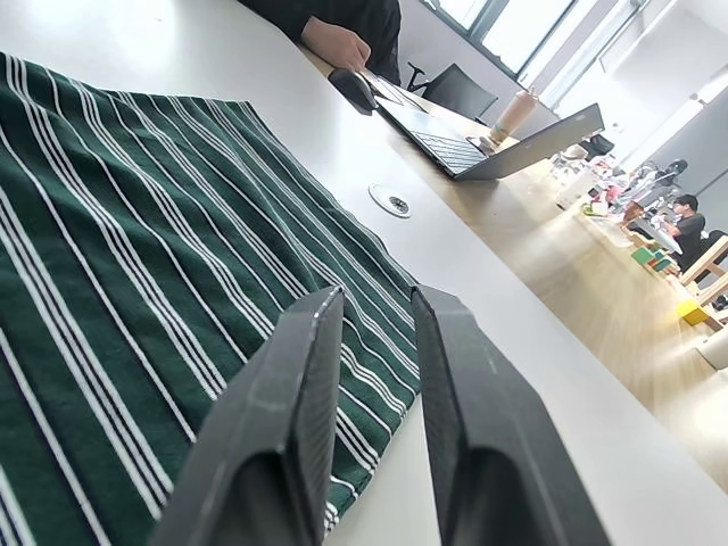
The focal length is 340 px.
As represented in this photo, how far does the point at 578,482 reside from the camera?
0.05 m

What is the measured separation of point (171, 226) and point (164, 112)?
14.0 cm

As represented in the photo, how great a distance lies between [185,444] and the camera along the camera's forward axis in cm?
13.6

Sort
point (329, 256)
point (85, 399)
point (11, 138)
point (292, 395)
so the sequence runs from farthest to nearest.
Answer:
point (329, 256) > point (11, 138) > point (85, 399) > point (292, 395)

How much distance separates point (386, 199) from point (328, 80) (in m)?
0.35

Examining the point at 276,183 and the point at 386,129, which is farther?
the point at 386,129

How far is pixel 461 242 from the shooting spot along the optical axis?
42.7 centimetres

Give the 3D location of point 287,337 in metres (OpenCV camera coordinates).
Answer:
(-0.017, 0.010, 0.071)

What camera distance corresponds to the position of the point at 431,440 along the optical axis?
0.07 m

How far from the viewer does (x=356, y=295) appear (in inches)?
10.09

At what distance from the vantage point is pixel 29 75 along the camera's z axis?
0.676 feet

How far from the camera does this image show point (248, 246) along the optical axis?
22.6cm

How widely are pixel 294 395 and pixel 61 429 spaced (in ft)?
0.38

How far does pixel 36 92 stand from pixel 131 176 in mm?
79

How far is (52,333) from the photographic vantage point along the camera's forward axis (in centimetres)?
13.5

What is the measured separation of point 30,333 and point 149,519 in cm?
8.3

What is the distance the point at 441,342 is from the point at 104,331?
0.486 feet

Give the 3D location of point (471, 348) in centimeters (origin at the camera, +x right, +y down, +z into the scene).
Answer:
(2.0, 1.2, 6.8)

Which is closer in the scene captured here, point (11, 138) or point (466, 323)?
point (466, 323)

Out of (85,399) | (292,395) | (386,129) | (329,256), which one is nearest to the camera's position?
(292,395)

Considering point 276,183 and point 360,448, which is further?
point 276,183

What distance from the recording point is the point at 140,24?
366 mm

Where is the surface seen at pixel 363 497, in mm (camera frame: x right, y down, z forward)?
(-2, 101, 165)
